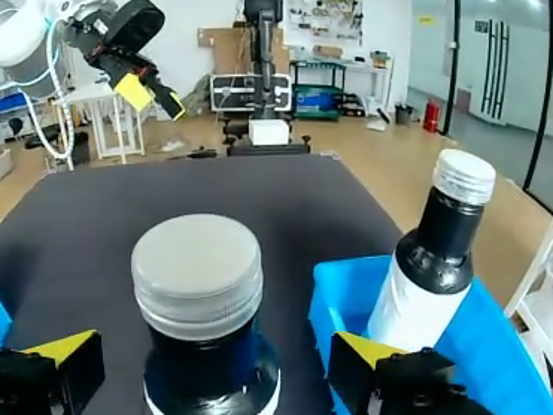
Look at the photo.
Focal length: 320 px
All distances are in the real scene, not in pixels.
* **the point at (263, 158) → the point at (169, 127) length:** 314.2 cm
* **the point at (39, 291) depth (from camera):** 29.5 cm
* **the point at (404, 200) vs the point at (169, 127) farther:** The point at (169, 127)
* **measured depth of the point at (288, 238):** 43.4 cm
* **camera-to-point at (263, 158) distance:** 67.2 cm
* **lens-to-point at (167, 348) distance:** 8.7 cm
* **spatial distance the point at (39, 291) to the point at (404, 200):** 236.0 cm
* **distance camera to the point at (377, 17):** 393.7 cm
